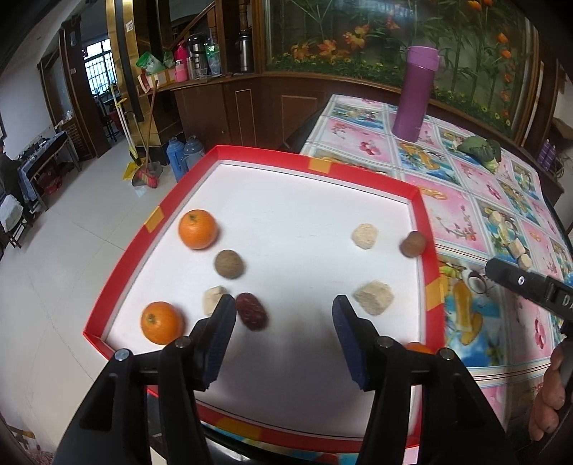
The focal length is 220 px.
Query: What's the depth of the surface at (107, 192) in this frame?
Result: 64.8 in
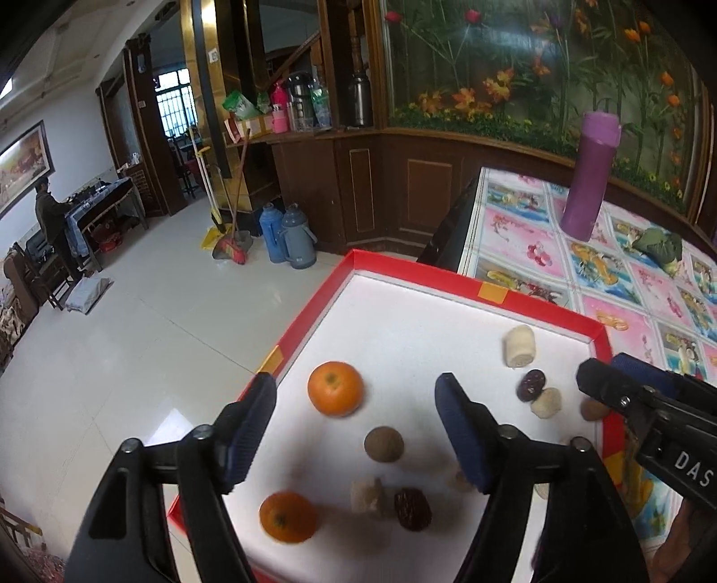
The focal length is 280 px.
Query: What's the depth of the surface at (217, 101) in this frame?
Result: 51.7 in
